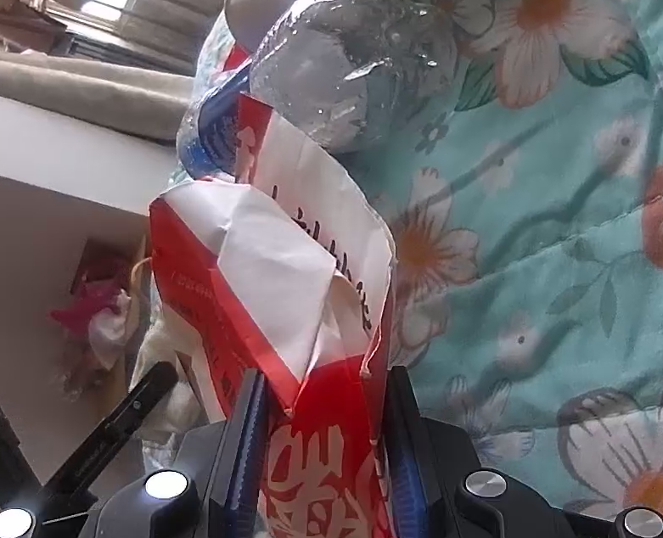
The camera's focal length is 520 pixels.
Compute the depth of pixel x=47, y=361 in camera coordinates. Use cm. 157.3
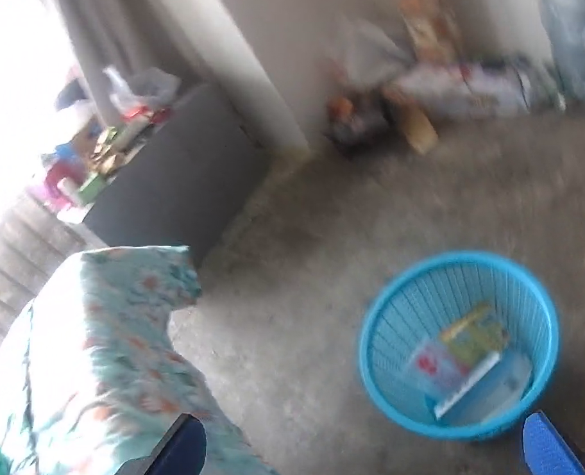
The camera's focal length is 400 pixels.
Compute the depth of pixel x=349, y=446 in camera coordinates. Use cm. 62.0
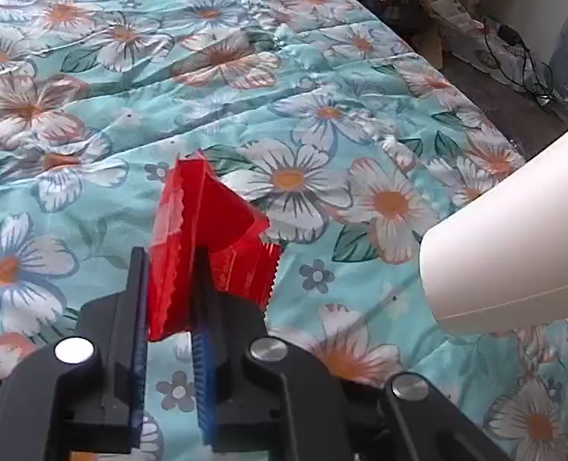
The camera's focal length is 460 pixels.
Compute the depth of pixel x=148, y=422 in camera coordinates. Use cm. 16.8
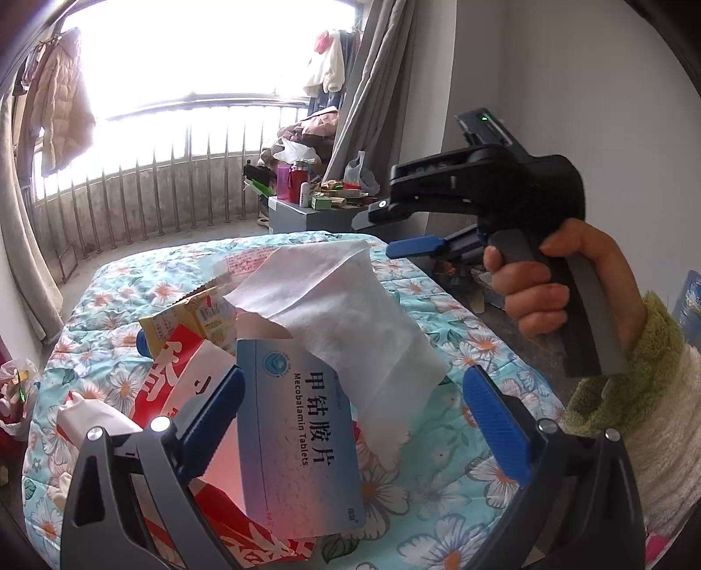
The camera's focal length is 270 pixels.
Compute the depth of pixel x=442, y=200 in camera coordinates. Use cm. 16.2
